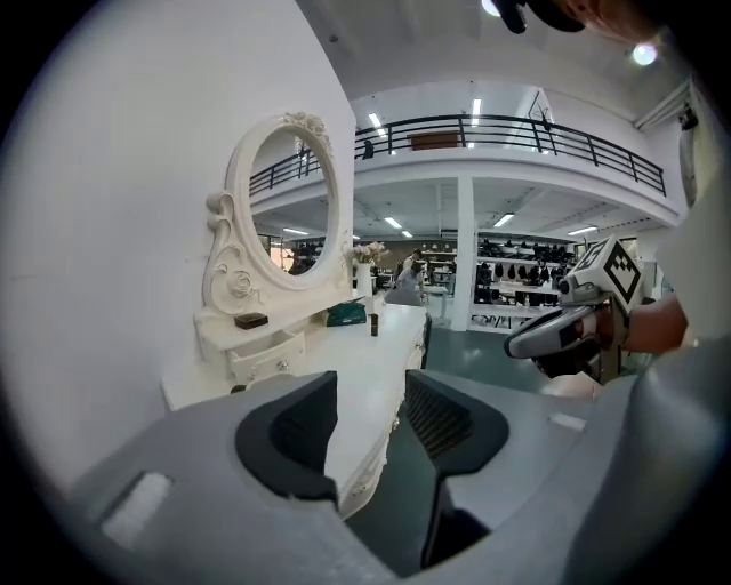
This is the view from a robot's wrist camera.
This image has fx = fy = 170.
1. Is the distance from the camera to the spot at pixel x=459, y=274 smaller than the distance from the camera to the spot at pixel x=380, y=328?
No
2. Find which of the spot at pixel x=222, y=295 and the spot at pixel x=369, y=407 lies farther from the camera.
spot at pixel x=222, y=295
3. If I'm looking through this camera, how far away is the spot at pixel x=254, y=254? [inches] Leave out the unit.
16.7
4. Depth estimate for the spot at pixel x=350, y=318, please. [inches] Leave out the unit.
25.8
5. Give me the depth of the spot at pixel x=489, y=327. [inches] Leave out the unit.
103.6
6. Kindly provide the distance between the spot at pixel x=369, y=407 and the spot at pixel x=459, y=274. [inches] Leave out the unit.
102.3
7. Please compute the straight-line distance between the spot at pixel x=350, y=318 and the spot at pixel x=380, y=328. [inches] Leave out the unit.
4.9
